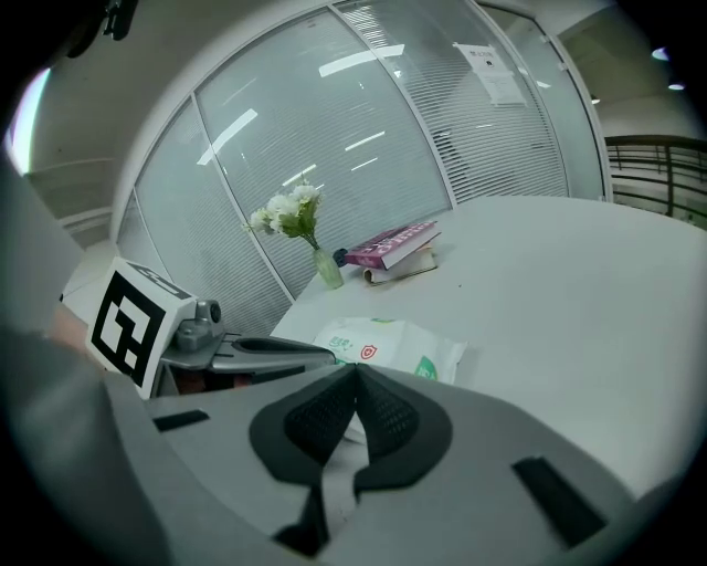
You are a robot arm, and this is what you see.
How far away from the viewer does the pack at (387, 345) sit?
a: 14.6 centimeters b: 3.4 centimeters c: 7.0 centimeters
a: 14.6 centimeters
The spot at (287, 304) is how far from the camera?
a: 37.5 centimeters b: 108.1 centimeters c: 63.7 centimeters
b: 108.1 centimeters
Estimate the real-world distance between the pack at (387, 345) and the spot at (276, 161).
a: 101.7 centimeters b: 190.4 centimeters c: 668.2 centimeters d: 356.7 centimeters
a: 101.7 centimeters
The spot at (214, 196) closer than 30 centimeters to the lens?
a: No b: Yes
a: No
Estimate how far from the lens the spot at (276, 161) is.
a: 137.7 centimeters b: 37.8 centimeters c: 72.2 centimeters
c: 72.2 centimeters
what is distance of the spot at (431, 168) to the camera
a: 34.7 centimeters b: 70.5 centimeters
b: 70.5 centimeters
